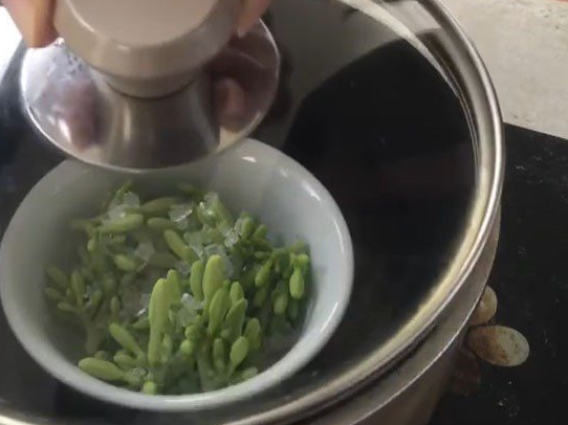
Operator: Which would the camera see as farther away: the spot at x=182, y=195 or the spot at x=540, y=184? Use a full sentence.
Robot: Between the spot at x=182, y=195 and the spot at x=540, y=184, the object deeper in the scene is the spot at x=540, y=184.
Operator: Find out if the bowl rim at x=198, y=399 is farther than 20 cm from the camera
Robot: yep
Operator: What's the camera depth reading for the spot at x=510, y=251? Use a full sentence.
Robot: Looking through the camera, the spot at x=510, y=251 is about 57.1 cm away.
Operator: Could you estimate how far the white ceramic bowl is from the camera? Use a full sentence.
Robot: The camera depth at the white ceramic bowl is 50.9 cm.
